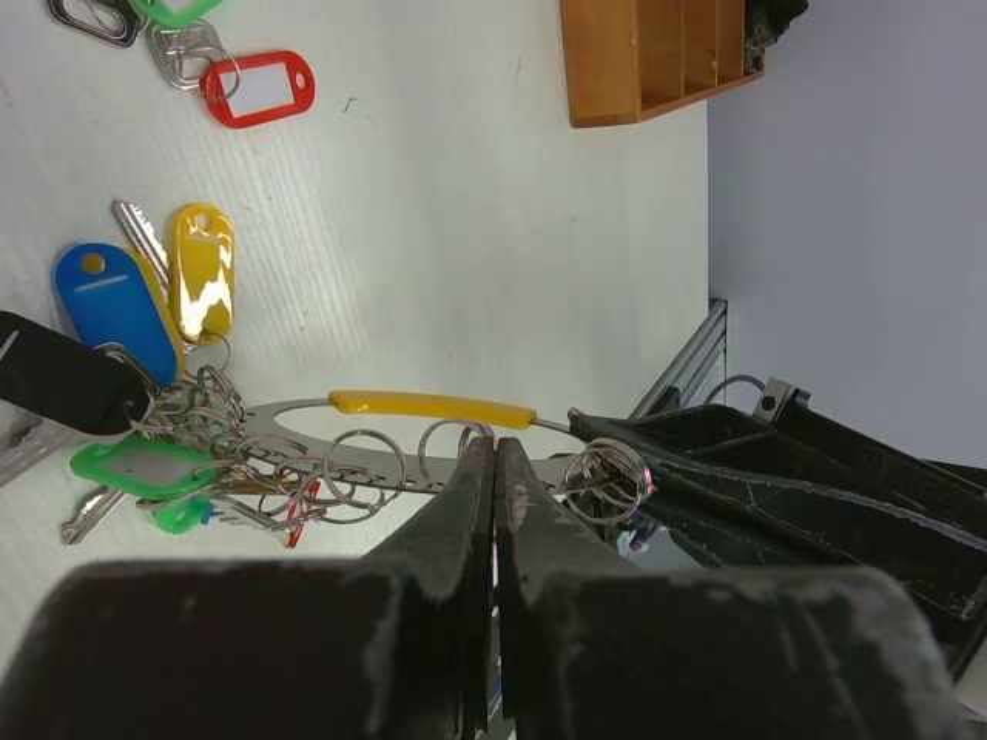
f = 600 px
**Passing an item from the spot of the green tag located at <148, 469> to the spot of the yellow handle, which image direction does it move: left or right?**
Right

**Drawing a vertical divider line midway between the green tag located at <148, 469> and the yellow handle, which side of it is the green tag located at <148, 469> on, right or left?**
Left

**To bring the red tag located at <275, 88> and the gripper together by moving only the red tag located at <275, 88>, which way should it go in the camera view: right or left?**
Right

**Measuring distance in pixels from the image's bottom edge, which of the red tag located at <275, 88> or the green tag located at <148, 469> is farther?**
The red tag

